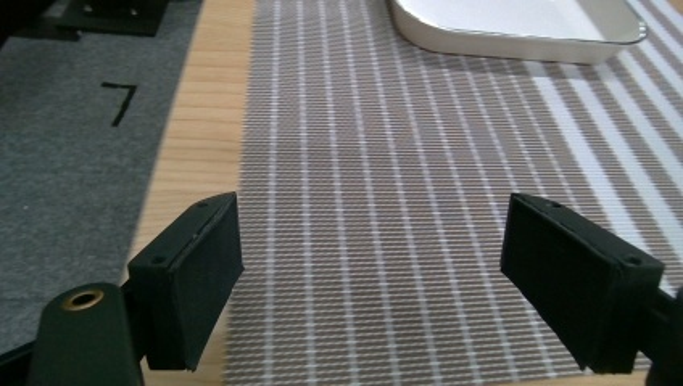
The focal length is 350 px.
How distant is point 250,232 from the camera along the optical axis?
0.418ft

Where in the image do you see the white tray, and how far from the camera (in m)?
(516,24), 0.218 m

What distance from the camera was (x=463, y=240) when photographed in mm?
134

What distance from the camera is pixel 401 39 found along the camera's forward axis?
0.196 m

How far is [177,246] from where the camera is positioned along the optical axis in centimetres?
6.9

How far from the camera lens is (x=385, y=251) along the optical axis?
0.129 m

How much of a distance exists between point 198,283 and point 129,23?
4.661ft

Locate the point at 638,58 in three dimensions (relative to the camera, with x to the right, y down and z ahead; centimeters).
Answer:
(18.5, -8.4, 21.6)

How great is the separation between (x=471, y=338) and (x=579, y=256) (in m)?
0.057

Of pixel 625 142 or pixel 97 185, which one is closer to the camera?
pixel 625 142

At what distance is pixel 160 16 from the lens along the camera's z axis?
1201mm

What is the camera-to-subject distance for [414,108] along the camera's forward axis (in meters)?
0.169

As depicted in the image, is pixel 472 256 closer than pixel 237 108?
Yes

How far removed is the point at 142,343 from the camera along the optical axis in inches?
2.60

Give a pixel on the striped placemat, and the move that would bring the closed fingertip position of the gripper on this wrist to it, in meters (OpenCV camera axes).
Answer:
(387,200), offset (0.009, -0.005, 0.027)

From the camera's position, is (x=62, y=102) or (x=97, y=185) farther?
(x=62, y=102)

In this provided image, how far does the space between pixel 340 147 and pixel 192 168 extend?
0.061 m

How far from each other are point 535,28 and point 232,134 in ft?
0.653

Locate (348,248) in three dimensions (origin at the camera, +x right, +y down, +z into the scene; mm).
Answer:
(3, 20, 127)
